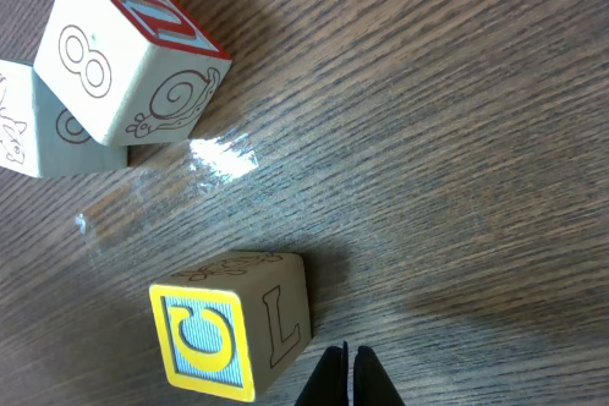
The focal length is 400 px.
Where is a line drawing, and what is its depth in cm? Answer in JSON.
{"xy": [6, 129], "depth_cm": 11.0}
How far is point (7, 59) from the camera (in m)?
0.10
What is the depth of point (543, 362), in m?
0.10
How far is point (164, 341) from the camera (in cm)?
9.9
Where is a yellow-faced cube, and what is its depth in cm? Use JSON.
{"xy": [229, 305], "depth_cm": 8.9}
